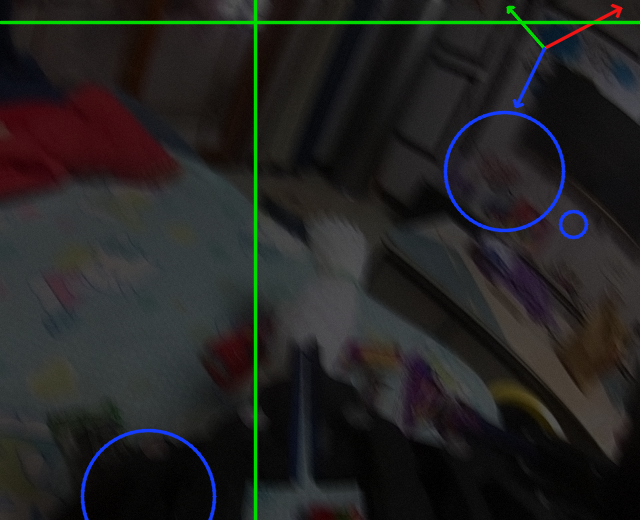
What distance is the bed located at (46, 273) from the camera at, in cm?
20.4 cm.

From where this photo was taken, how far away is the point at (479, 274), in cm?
102.8 cm.

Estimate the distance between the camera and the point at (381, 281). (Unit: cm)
95.9 cm.

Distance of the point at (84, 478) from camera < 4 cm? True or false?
False.

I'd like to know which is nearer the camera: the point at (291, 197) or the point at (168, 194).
The point at (168, 194).

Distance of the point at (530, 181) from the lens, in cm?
183.6 cm.

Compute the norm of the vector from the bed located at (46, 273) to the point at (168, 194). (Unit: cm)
21.2 cm.

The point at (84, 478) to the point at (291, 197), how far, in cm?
133.0 cm.

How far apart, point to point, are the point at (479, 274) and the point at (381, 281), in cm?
39.2 cm.

